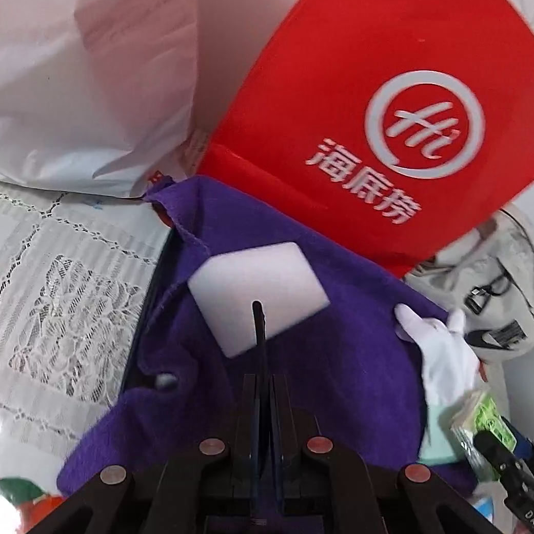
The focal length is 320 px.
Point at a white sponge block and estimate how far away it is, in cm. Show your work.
Pixel: (276, 277)
Opposite edges: (236, 251), (279, 333)
Size in the image = √((279 - 236)² + (333 - 251)²) = 93 px
Physical size ≈ 5.5 cm
Distance = focal length × physical size / size in the image = 320 × 5.5 / 93 = 18.9 cm
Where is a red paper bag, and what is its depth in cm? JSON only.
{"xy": [404, 103], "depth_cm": 15.5}
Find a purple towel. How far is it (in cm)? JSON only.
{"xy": [348, 367], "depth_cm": 24.6}
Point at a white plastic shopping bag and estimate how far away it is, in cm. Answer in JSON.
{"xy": [80, 68], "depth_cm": 8.9}
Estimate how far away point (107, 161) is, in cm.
16.1
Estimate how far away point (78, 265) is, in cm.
17.1
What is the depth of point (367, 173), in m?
0.206
